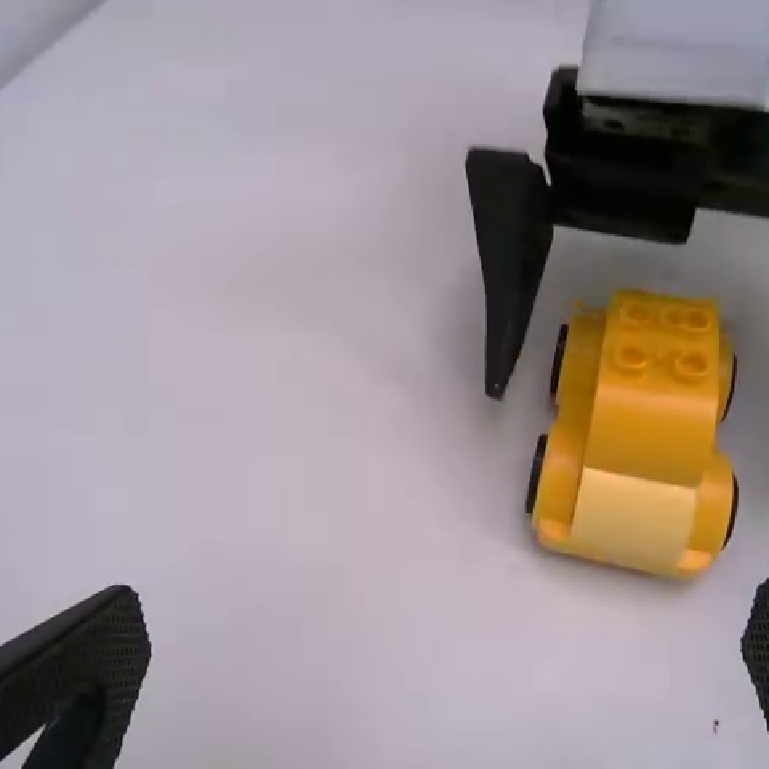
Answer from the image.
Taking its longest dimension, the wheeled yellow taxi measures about 8.2 cm.
